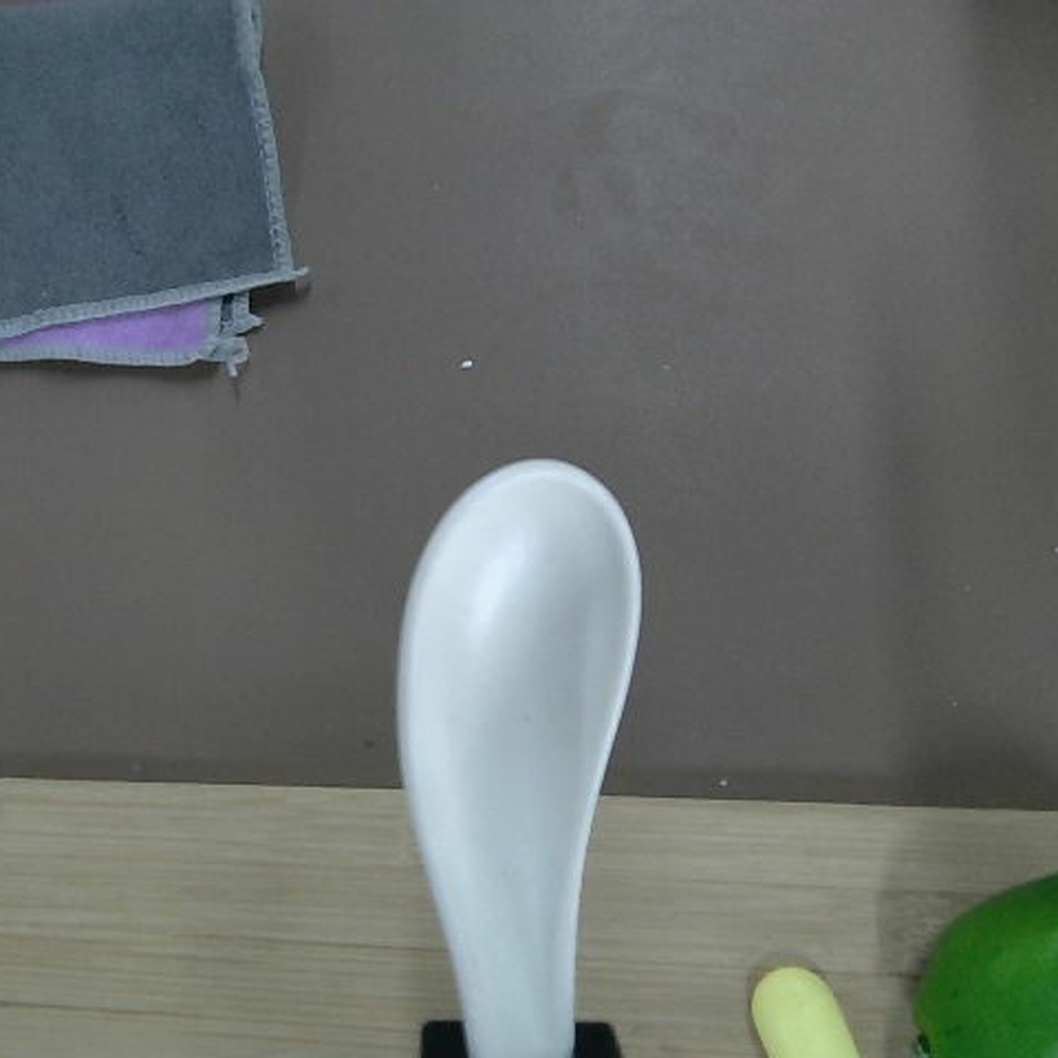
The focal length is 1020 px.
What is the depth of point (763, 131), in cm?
32.1
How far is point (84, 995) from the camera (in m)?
0.300
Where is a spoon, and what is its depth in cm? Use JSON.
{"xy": [519, 644], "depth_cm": 15.4}
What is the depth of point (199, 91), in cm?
33.6
